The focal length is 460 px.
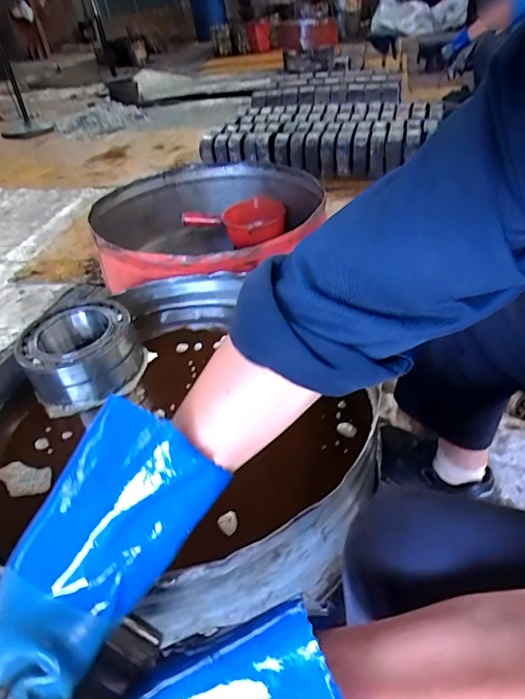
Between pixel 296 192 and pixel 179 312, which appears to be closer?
pixel 179 312

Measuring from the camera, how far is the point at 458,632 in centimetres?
26.0

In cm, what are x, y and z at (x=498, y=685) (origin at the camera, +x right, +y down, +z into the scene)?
(11.9, 16.9, 23.2)

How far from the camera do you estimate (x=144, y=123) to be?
7.921ft

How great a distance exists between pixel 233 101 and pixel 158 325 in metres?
2.10

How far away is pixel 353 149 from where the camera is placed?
5.829ft

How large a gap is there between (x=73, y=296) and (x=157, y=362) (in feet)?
2.81

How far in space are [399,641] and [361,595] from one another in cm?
7.4

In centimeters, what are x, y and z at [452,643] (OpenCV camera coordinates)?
(10.5, 16.3, 25.6)

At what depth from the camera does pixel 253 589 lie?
47.7 centimetres

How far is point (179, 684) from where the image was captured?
24.8 centimetres

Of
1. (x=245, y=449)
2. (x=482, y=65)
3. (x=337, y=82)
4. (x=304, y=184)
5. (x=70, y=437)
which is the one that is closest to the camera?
(x=245, y=449)

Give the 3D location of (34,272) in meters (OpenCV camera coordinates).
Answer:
(-0.834, -0.281, 1.691)

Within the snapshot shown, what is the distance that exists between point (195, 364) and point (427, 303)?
0.56m

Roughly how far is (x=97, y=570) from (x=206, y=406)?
0.12m

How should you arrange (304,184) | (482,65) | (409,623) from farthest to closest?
(482,65), (304,184), (409,623)

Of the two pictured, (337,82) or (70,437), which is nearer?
(70,437)

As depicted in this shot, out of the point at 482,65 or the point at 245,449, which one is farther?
the point at 482,65

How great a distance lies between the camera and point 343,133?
178.5 cm

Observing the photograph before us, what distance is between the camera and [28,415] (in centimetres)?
78.7

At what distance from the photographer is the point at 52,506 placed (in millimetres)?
299

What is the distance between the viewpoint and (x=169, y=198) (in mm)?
1290

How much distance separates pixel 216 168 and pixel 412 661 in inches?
48.36
